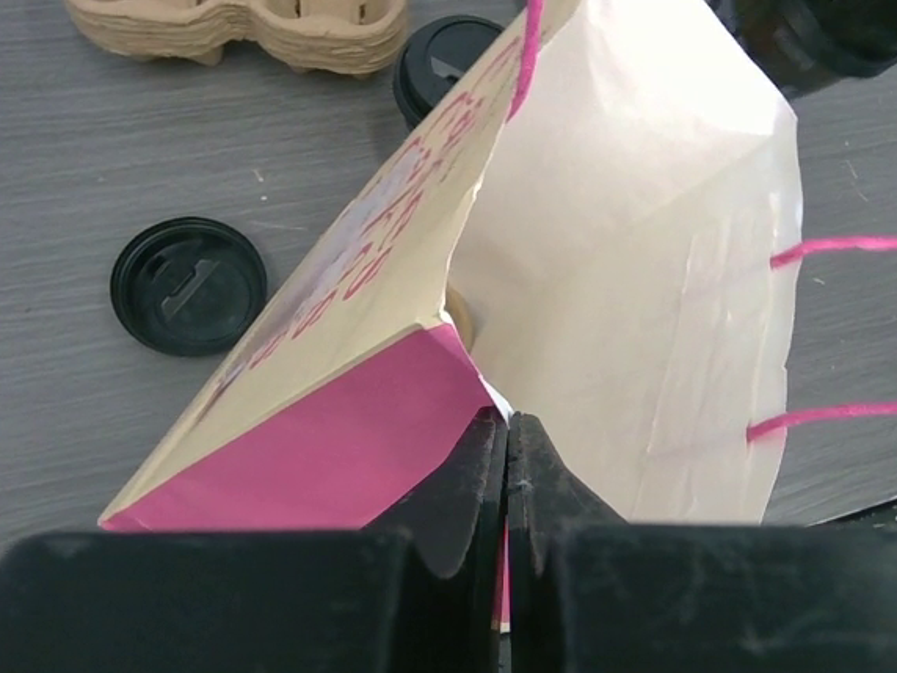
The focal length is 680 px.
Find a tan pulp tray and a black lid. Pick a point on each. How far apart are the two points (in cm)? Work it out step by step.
Tan pulp tray: pixel (185, 16), depth ≈ 41.2 cm
Black lid: pixel (190, 272), depth ≈ 43.9 cm
Gap across the image ≈ 15.4 cm
Depth gap = 43.9 - 41.2 = 2.7 cm
Straight-line distance = sqrt(gap across the image^2 + depth gap^2) = sqrt(15.4^2 + 2.7^2) = 15.6 cm
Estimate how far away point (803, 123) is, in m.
0.580
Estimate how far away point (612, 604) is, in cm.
3.2
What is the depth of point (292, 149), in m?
0.482
